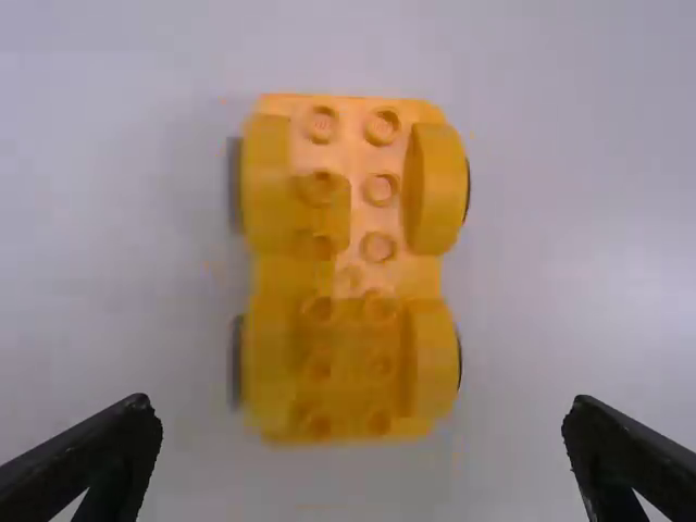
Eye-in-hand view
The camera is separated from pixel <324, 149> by 4.4 inches.
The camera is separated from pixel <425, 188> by 4.2 inches.
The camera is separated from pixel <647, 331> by 6.2 inches.
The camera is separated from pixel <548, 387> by 6.1 inches.
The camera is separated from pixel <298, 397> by 4.5 inches.
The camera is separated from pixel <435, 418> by 4.8 inches.
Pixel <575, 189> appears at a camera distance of 5.8 inches.
